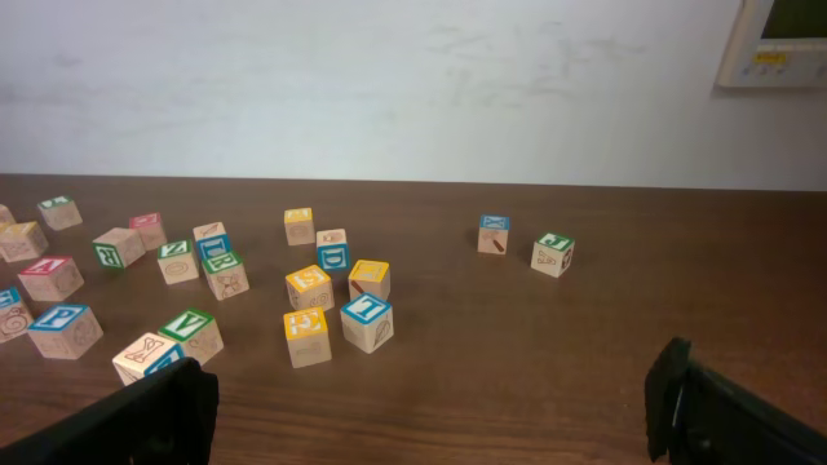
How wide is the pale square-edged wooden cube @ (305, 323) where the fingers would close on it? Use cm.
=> 3.0
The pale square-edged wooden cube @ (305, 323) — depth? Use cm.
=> 31.9
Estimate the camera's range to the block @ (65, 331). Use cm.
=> 31.9
